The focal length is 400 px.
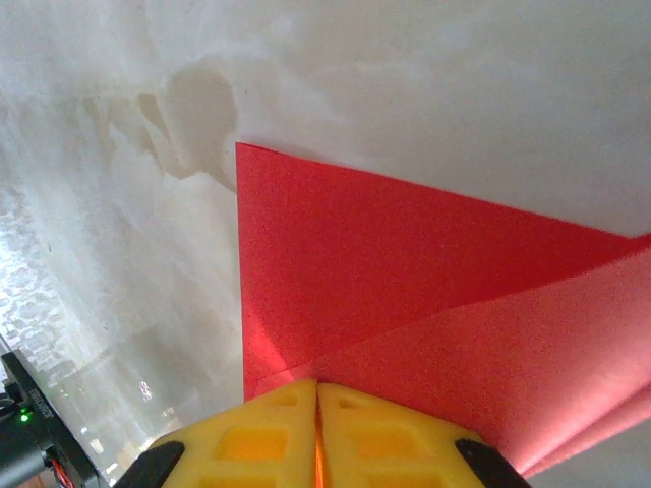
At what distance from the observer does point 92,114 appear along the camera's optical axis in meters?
0.125

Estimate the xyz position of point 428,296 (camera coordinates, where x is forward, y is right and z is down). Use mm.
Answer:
(66, 17, 8)

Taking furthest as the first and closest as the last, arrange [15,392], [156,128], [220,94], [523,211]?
[15,392] > [156,128] > [220,94] > [523,211]

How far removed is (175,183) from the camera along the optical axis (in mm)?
106

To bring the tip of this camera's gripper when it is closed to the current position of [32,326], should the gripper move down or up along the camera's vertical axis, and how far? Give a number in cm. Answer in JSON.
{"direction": "down", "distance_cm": 2.4}

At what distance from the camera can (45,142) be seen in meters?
0.161

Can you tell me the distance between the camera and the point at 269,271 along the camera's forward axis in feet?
0.296

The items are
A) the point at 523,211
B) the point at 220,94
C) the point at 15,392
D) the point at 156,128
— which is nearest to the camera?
the point at 523,211

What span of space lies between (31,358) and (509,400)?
0.416 meters

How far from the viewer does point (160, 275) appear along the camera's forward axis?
0.129 meters

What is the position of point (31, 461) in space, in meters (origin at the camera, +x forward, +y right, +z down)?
(0.346, -0.258, 0.186)

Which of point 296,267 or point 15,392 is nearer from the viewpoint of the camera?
point 296,267

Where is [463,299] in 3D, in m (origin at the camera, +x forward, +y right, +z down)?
(0.062, 0.021, 0.008)

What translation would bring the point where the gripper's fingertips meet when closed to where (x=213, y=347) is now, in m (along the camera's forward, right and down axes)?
(0.027, -0.035, -0.006)

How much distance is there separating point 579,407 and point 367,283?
0.037 metres

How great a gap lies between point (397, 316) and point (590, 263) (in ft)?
0.104

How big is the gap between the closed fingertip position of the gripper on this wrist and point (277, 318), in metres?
0.022

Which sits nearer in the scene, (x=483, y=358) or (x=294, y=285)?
(x=483, y=358)

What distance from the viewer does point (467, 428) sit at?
2.65 inches

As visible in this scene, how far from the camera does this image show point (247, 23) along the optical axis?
0.073m

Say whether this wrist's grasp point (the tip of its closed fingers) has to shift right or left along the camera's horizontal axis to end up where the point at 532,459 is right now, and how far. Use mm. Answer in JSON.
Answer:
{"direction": "right", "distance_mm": 32}

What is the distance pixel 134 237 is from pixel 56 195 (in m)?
0.069

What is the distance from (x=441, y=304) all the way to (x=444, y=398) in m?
0.018

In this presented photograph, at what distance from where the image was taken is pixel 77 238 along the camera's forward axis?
0.170 meters

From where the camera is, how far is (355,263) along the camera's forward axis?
73 millimetres

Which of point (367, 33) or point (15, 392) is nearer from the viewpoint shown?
point (367, 33)

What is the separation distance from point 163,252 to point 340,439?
0.083 metres
